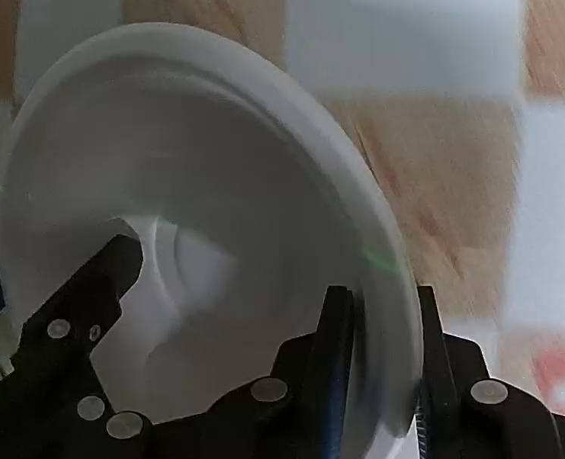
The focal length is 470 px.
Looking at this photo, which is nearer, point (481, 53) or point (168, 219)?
point (481, 53)

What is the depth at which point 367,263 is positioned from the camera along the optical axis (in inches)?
3.72

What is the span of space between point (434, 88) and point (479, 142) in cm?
1.8

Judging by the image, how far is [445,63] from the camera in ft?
0.343

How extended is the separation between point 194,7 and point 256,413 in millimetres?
107

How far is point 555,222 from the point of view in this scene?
0.107 meters

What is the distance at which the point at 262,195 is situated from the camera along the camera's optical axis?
12.8cm

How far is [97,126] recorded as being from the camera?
0.423 ft

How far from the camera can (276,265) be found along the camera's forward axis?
133 millimetres

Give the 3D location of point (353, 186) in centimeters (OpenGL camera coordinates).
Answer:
(1.4, 0.9, -9.3)

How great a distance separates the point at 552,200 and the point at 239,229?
0.087 m

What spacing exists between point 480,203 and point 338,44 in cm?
5.6

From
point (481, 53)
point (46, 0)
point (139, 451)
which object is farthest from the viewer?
point (46, 0)

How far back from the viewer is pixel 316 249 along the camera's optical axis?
12.4 centimetres

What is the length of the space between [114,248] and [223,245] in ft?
0.123

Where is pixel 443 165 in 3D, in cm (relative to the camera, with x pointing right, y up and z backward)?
(4.1, 1.6, -11.3)

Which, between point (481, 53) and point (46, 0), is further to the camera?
point (46, 0)

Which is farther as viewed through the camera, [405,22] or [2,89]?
[2,89]

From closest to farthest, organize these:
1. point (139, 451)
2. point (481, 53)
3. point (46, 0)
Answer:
point (139, 451), point (481, 53), point (46, 0)

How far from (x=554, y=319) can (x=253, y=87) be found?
0.334 ft

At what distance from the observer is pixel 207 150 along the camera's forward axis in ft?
0.421

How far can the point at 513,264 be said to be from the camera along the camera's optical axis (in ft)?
0.374

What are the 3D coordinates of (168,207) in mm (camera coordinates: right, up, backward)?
(-35, 6, -140)
